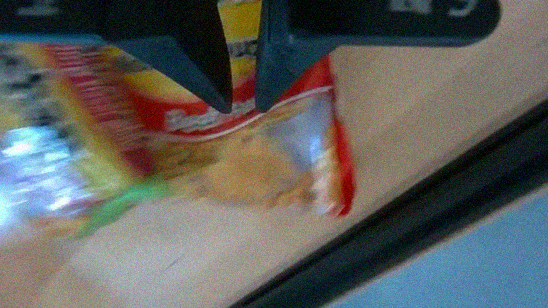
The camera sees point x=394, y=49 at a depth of 127 millimetres.
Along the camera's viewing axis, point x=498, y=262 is 147 millimetres out.
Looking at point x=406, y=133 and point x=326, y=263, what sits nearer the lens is point x=406, y=133.
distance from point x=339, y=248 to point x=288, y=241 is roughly 32 millimetres
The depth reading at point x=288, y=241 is 173 millimetres.
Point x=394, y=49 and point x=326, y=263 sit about 121 millimetres from each other.
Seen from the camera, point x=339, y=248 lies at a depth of 160 millimetres.
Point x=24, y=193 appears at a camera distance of 128 millimetres.
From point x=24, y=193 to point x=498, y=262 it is 241 millimetres.
